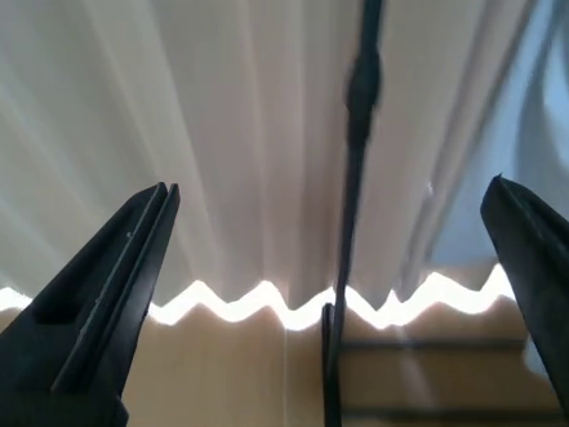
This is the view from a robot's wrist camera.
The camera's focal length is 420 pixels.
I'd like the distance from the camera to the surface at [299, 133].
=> Roughly 0.577 m
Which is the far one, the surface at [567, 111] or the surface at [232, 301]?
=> The surface at [232, 301]
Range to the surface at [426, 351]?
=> Roughly 0.970 m
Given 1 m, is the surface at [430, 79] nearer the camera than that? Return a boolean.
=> True
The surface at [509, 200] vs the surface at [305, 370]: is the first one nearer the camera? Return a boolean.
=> True
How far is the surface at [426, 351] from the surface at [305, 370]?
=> Roughly 0.289 m
